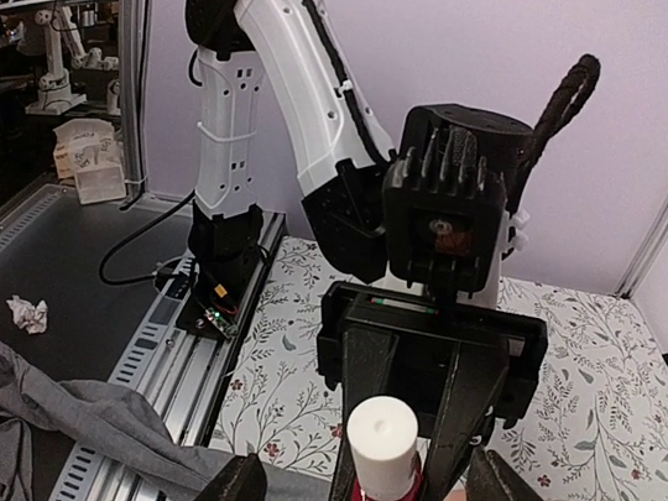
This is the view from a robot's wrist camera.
Prompt: Give me the depth of the spot at pixel (215, 422).
A: 33 inches B: 67 inches C: 17 inches
Response: C

Prompt: Give me the depth of the spot at pixel (254, 84).
A: 10 inches B: 15 inches
Response: B

Prompt: Give me the depth of the spot at pixel (374, 426).
A: 5 inches B: 11 inches C: 3 inches D: 8 inches
Response: C

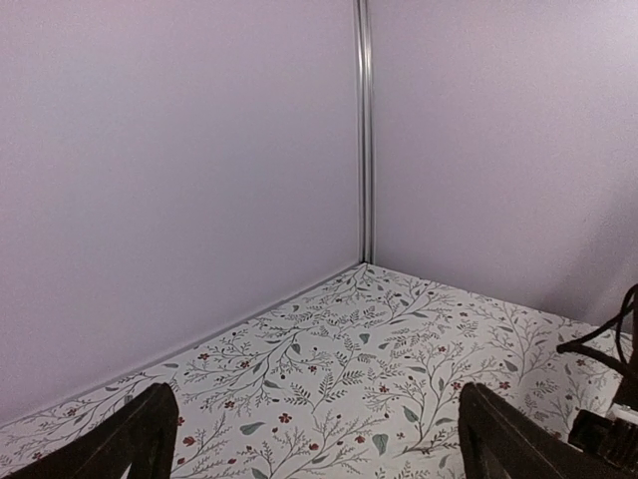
Prompt: Give me the depth of the spot at pixel (125, 221).
A: 7 inches B: 11 inches C: 18 inches
Response: C

Prompt: Give me the depth of the spot at pixel (528, 28).
A: 69 inches B: 11 inches C: 37 inches D: 20 inches
Response: D

Prompt: Give me the depth of the spot at pixel (436, 433).
A: 10 inches B: 14 inches C: 28 inches D: 20 inches
Response: B

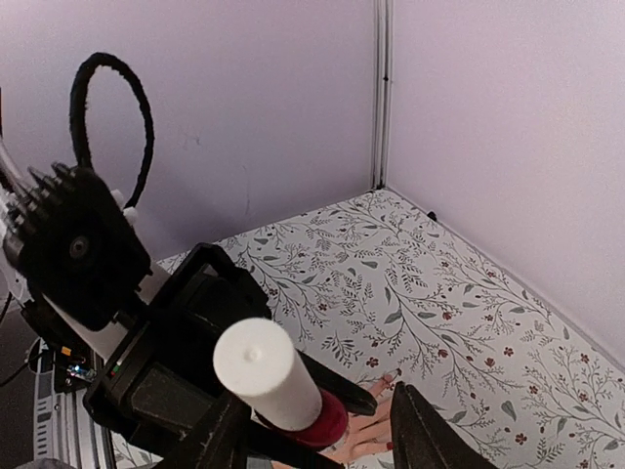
Prompt: Give me the depth of the spot at pixel (508, 263).
A: 23 inches B: 12 inches
Response: A

Prompt: Give me the depth of the spot at pixel (366, 356).
A: 18 inches B: 34 inches
Response: A

Prompt: Give me the depth of the spot at pixel (92, 218).
A: 3 inches B: 4 inches
Response: A

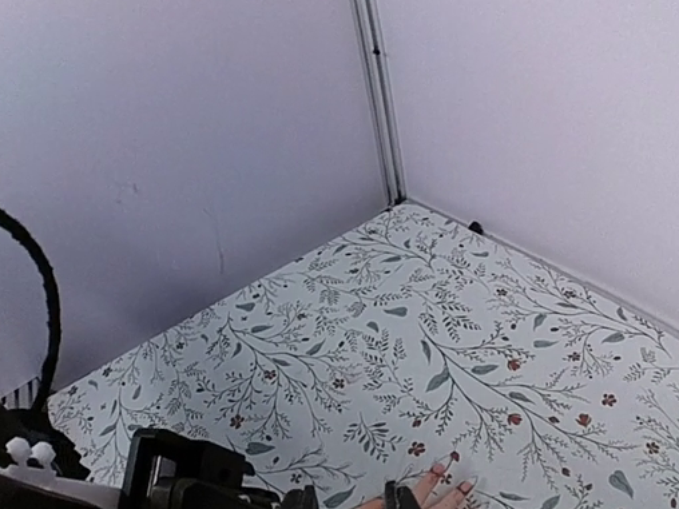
Prompt: Give me the depth of the spot at pixel (42, 38).
A: 9 inches B: 18 inches C: 2 inches D: 5 inches
Response: B

Prompt: Give me the depth of the spot at pixel (417, 402).
A: 9 inches B: 18 inches
Response: B

Prompt: Give me the depth of the spot at pixel (334, 95).
A: 128 inches B: 78 inches C: 29 inches D: 48 inches
Response: C

